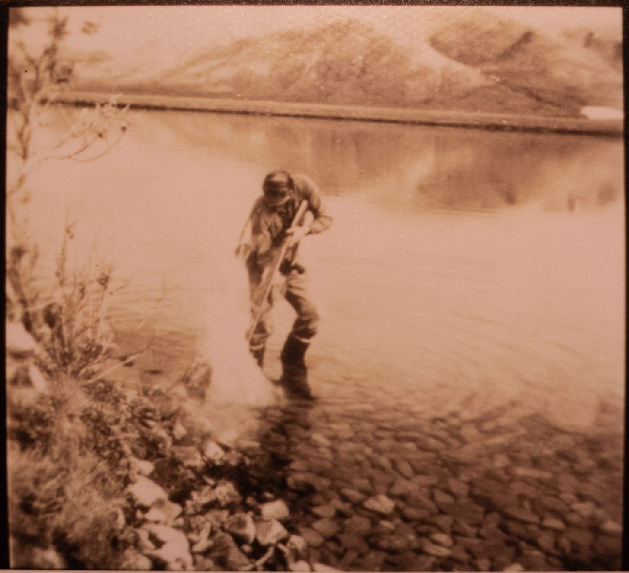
I'm wondering how far the man's sleeve at (314, 204) is from the man's boot at (295, 369). Reply in plain English.
=> Roughly 0.92 m.
Not the pixel distance, the real one: how far is the spot at pixel (417, 331) from the spot at pixel (205, 458)? Reply in plain English.
=> Straight line: 1.36 m.
What distance separates the man's boot at (295, 369) from the camera? Reply in plain English.
=> 4.31 m from the camera.
depth of the spot at pixel (140, 280)
Reply in plain English.
=> Approximately 4.37 m.
For this image, is the man's sleeve at (314, 204) less than 3 m away from the camera?
=> no
What's the distance to the spot at pixel (205, 458) from the camera position? Reply in plain English.
=> Roughly 4.27 m.
Q: distance between the spot at pixel (140, 280) and the spot at pixel (274, 275)? Reply in plain English.
=> Approximately 0.75 m.
